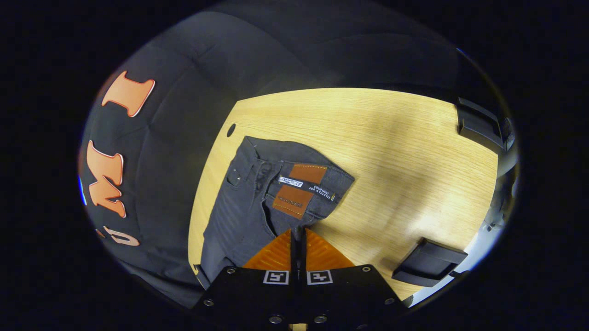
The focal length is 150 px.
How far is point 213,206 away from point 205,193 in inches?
4.88

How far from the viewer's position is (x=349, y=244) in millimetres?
132

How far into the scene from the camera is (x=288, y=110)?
0.864ft

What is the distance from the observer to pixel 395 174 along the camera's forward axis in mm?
123

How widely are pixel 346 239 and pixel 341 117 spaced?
0.172 metres

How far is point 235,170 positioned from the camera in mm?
314

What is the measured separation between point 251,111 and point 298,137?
24.9 cm

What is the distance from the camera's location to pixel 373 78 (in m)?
0.502

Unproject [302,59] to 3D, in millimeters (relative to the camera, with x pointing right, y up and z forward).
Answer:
(29, 517, 446)

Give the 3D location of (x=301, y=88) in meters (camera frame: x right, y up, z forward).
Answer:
(0.030, 0.439, 0.604)

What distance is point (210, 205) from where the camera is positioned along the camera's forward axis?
0.406 meters

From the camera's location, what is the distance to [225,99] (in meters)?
0.514

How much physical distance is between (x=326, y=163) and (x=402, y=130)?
4.02 inches

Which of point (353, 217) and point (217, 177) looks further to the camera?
point (217, 177)

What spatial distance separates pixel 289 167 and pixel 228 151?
0.960 ft

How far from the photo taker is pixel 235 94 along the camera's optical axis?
0.543 metres

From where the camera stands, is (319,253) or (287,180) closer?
(319,253)

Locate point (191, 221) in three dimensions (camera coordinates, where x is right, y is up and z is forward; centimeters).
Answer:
(-52.8, -30.0, 56.7)

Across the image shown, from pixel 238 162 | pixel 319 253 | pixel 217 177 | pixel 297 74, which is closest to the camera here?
pixel 319 253

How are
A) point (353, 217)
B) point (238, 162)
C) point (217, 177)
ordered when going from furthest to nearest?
point (217, 177) > point (238, 162) > point (353, 217)

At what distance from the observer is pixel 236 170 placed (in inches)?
12.29

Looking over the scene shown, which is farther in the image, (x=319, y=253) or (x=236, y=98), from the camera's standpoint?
(x=236, y=98)

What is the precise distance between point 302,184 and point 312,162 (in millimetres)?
35
